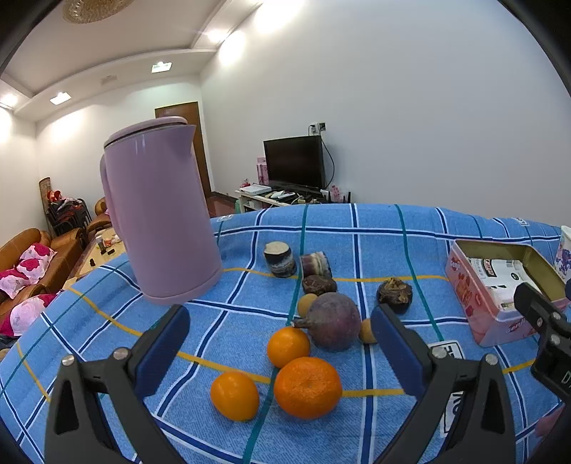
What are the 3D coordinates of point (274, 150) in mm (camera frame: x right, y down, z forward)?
(-48, -926, 2010)

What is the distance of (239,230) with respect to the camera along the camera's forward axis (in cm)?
36.9

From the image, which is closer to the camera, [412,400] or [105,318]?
[412,400]

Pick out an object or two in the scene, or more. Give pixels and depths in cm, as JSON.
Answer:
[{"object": "purple round fruit", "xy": [333, 322], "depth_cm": 16.3}, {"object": "lilac kettle", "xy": [159, 210], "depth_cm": 22.1}, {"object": "brown fruit", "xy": [395, 296], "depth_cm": 20.1}, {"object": "blue checked cloth", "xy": [386, 247], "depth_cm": 29.2}]

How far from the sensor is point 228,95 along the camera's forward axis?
263.5 cm

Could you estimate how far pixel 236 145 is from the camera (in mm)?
2930

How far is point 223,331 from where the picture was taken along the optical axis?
0.21 metres

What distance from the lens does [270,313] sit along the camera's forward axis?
23.2cm

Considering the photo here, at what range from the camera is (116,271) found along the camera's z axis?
0.30 meters

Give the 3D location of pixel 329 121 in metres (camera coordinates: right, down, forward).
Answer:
(0.407, -0.995, 1.533)

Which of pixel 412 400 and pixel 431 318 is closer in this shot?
pixel 412 400

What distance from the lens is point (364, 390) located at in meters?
0.13

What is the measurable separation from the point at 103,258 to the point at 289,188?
1717 millimetres

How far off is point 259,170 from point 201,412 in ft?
8.13

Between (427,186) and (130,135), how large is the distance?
1.45 meters

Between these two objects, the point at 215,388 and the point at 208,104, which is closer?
the point at 215,388

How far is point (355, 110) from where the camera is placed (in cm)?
130.2

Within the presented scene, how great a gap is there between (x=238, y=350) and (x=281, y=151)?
6.586 ft
